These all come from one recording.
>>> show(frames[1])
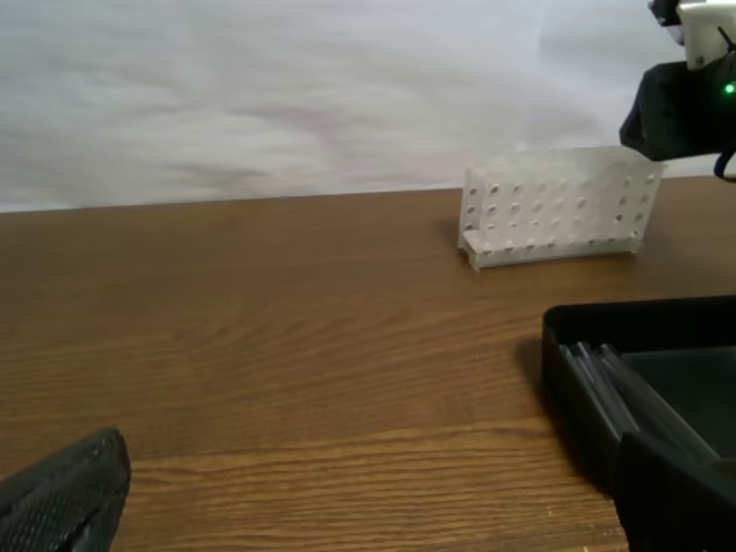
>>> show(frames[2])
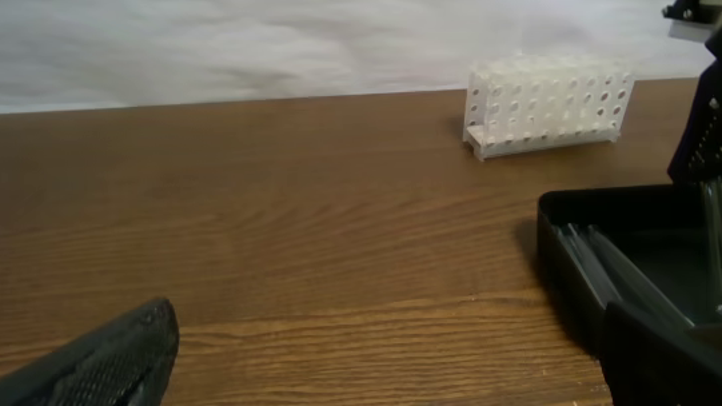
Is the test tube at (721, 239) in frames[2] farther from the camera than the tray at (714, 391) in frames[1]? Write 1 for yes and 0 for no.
0
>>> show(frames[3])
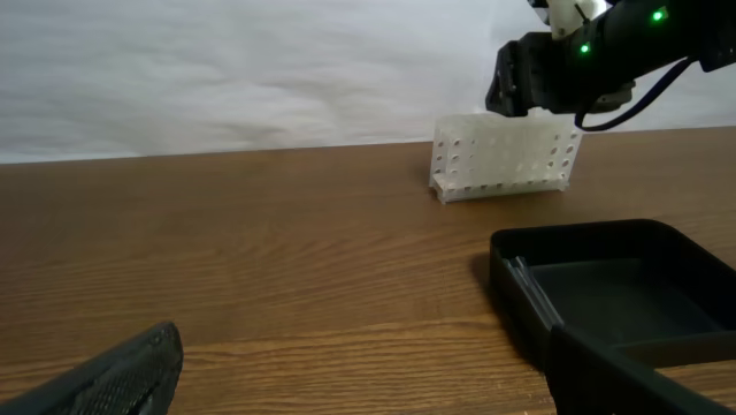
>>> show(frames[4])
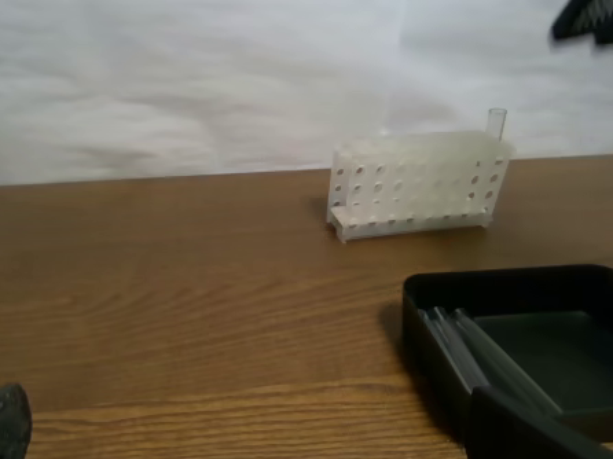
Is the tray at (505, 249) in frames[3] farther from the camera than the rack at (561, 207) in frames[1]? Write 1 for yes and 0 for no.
0
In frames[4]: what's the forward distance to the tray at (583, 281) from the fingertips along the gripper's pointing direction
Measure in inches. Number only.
10.2
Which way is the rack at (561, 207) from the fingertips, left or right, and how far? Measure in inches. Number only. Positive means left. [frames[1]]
-6.3
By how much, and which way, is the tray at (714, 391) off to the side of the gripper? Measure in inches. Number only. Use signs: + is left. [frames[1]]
-8.9
